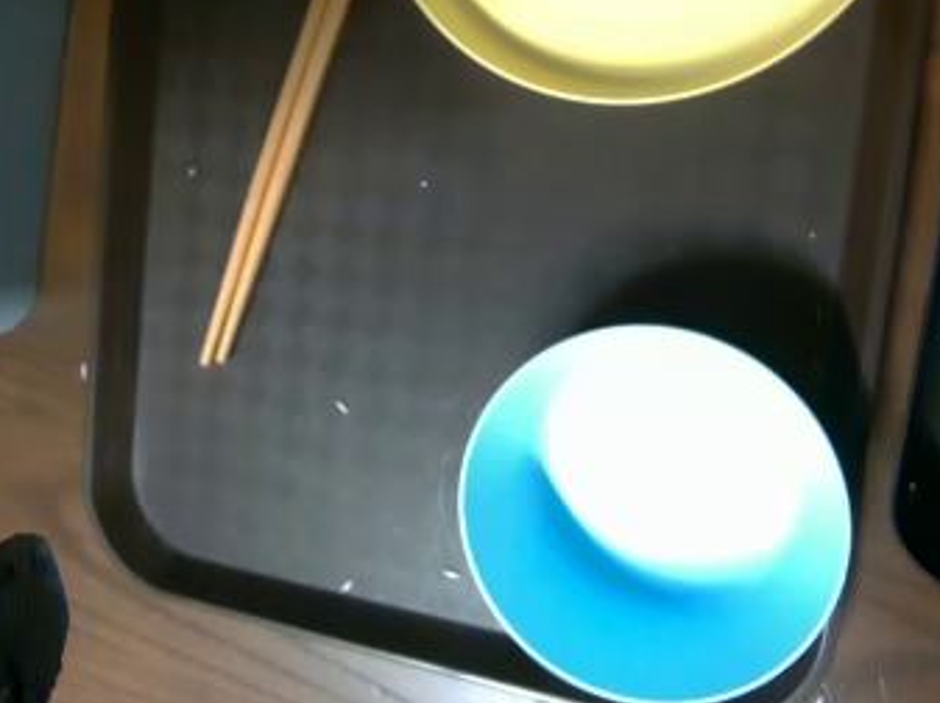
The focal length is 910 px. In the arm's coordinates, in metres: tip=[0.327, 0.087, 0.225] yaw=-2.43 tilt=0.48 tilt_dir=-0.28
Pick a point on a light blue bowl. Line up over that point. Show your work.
Light blue bowl: at (656, 643)
Spot straight below the gripper: (679, 371)
Gap right in the image ≈ -0.005 m
Gap up in the image ≈ -0.090 m
Image right, in the arm's axes = (cos(yaw), sin(yaw)) = (cos(-2.43), sin(-2.43)) = (-0.757, -0.653)
Image up, in the arm's axes = (-sin(yaw), cos(yaw)) = (0.653, -0.757)
Move = gap right × image right + gap up × image up = -0.005 × (-0.757, -0.653) + (-0.090) × (0.653, -0.757) = (-0.055, 0.071) m
Target = tip + move = (0.327, 0.087) + (-0.055, 0.071) = (0.272, 0.158) m
Length of the move = √((-0.055)² + 0.071²) = 0.090 m
Lined up before the move (within 0.02 m)? 0.090 ≥ 0.02, so no
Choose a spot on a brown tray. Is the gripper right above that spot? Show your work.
Brown tray: at (514, 218)
Spot straight below the gripper: (679, 371)
Gap right in the image ≈ -0.061 m
Gap up in the image ≈ 0.052 m
Image right, in the arm's axes = (cos(yaw), sin(yaw)) = (cos(-2.43), sin(-2.43)) = (-0.757, -0.653)
Image up, in the arm's axes = (-sin(yaw), cos(yaw)) = (0.653, -0.757)
Move = gap right × image right + gap up × image up = -0.061 × (-0.757, -0.653) + 0.052 × (0.653, -0.757) = (0.080, 0.000) m
Target = tip + move = (0.327, 0.087) + (0.080, 0.000) = (0.407, 0.087) m
Length of the move = √(0.080² + 0.000²) = 0.080 m
Lined up (within 0.02 m)? 0.080 ≥ 0.02, so no
